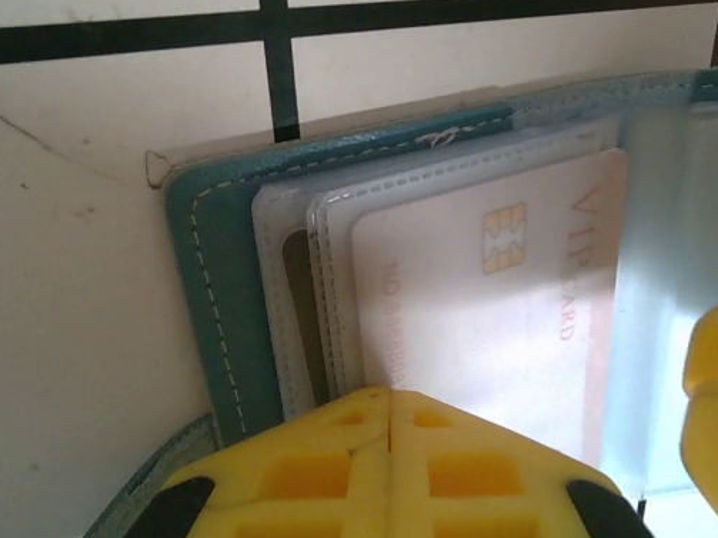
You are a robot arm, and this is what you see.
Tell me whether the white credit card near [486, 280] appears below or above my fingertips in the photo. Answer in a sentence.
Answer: In the photo, the white credit card near [486, 280] is above the fingertips.
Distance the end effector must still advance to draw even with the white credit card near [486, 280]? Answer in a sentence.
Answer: The fingertips would draw even with the white credit card near [486, 280] after a forward move of 1.1 centimeters.
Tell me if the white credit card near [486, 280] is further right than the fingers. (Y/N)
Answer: Y
